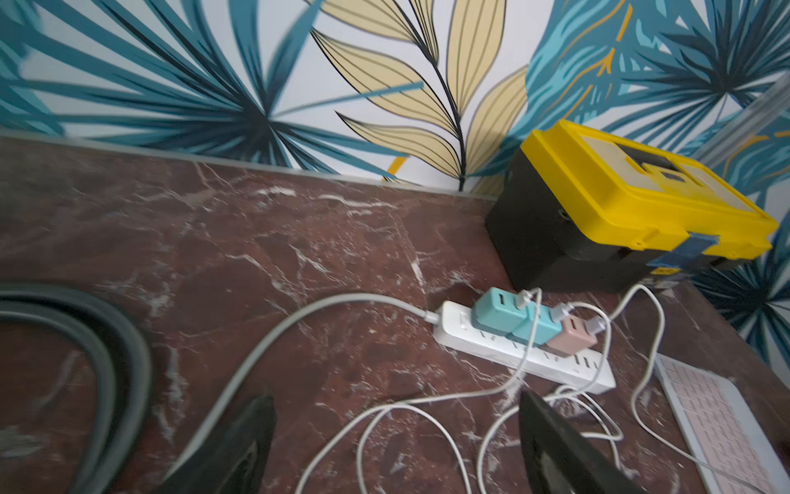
Relative to the white power strip, is a rightward gripper move in the camera view a move away from or toward it?
toward

If the hand sits mid-frame, which side of it, right or left, has more room to spare because of the white power strip?
left

Taking rightward in the camera view as positive, is the sideways position of the pink charger block at pixel (574, 338) minus that of the gripper positive or negative?
positive

